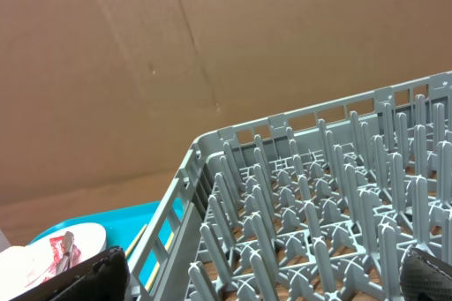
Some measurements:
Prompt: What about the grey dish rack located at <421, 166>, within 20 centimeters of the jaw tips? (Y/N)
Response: N.

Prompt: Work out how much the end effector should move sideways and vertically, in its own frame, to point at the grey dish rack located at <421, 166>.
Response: Right: 21.1 centimeters, down: 9.9 centimeters.

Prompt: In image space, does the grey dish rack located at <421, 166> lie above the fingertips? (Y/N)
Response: Y.

